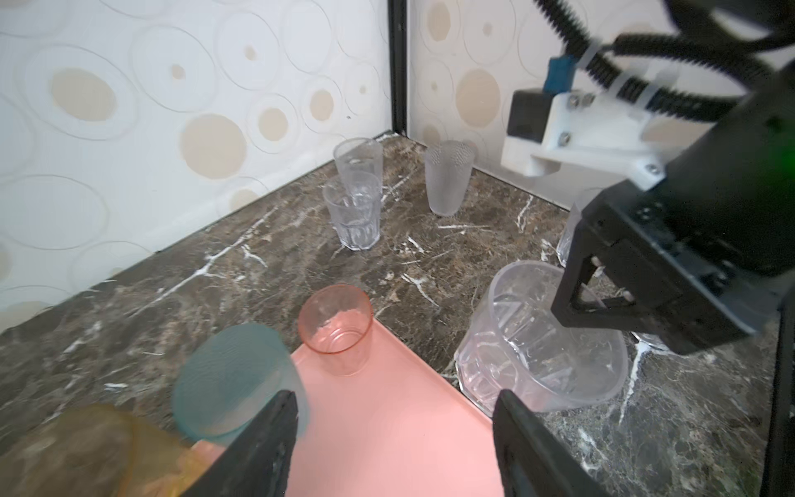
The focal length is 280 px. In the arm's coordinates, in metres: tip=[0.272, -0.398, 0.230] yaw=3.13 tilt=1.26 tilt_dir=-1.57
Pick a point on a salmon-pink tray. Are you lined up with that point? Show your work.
Salmon-pink tray: at (396, 437)
Spot straight below the gripper: (403, 496)
Error right in the picture ~ -0.005 m
Error up in the picture ~ 0.042 m
Picture right, in the arm's axes = (cos(yaw), sin(yaw)) = (cos(3.13), sin(3.13)) = (-1.000, 0.012)
Picture up, in the arm's axes = (-sin(yaw), cos(yaw)) = (-0.012, -1.000)
Move = error right * picture right + error up * picture up = -0.005 * (-1.000, 0.012) + 0.042 * (-0.012, -1.000) = (0.004, -0.042) m
Goal = tip + move = (0.272, -0.398) + (0.004, -0.042) = (0.276, -0.440) m
Length of the move = sqrt(0.004**2 + (-0.042)**2) = 0.042 m
Lined up (within 0.02 m)? 0.042 >= 0.02, so no
